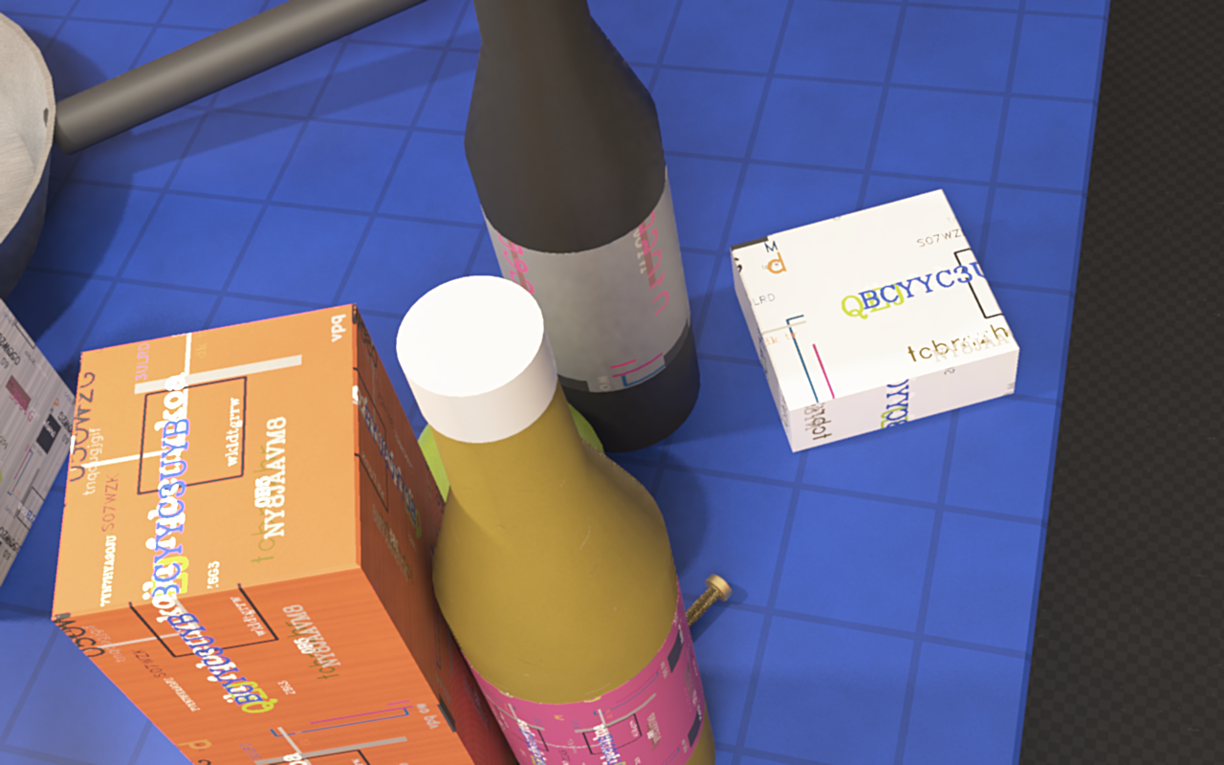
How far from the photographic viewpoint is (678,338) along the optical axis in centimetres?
53.3

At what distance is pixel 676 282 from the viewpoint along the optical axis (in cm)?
51.5

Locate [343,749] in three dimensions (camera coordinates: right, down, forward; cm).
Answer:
(-6.8, 9.3, 39.1)

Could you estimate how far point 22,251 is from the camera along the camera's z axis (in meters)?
0.64

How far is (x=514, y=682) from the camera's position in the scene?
0.38 m

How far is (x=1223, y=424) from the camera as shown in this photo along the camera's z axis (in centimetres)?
158.6

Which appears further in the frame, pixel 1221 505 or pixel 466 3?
pixel 1221 505

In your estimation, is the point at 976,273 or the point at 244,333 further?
the point at 976,273

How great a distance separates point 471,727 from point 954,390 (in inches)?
8.84

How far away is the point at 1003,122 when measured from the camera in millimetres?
630

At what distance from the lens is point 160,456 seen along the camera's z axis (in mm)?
341

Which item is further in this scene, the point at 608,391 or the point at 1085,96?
the point at 1085,96

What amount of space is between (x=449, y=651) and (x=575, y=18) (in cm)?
17.4

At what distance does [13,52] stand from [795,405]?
1.302 feet

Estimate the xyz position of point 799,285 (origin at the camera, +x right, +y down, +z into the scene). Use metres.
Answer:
(0.068, -0.035, 0.560)

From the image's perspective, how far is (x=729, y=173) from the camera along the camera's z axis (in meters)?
0.64

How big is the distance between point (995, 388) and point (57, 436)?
0.35 m
